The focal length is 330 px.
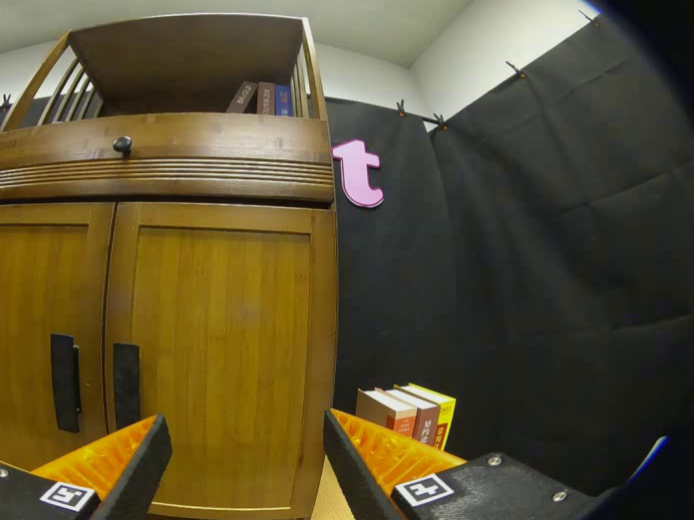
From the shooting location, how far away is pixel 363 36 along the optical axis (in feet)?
5.898

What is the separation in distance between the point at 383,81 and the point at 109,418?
7.736 ft

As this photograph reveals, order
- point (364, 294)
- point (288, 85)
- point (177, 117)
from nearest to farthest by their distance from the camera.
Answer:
1. point (177, 117)
2. point (288, 85)
3. point (364, 294)

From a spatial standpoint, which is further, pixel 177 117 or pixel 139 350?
pixel 177 117

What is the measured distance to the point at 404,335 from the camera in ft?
3.459

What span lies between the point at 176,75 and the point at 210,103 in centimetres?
15.7

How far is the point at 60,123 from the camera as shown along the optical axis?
310mm

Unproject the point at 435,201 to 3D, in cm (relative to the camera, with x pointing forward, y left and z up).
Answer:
(120.6, -35.8, 25.1)

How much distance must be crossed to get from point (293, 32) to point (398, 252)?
83.1 cm

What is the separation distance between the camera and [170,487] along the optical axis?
27.9 centimetres

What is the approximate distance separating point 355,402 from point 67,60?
2.580 meters

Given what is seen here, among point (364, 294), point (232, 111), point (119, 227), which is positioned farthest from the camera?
point (364, 294)

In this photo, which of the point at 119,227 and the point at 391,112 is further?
the point at 391,112

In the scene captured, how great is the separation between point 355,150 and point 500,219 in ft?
1.966

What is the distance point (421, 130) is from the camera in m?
1.295

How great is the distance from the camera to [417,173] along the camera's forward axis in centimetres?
121.5

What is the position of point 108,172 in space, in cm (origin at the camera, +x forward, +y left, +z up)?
(32.9, 31.4, 14.3)

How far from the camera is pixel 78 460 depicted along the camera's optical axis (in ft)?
0.206

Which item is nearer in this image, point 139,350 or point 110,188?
point 139,350

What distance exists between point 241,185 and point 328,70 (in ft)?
6.129

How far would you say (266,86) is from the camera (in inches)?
27.14

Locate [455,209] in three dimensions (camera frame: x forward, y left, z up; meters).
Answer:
(1.216, -0.445, 0.220)

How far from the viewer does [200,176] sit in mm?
374
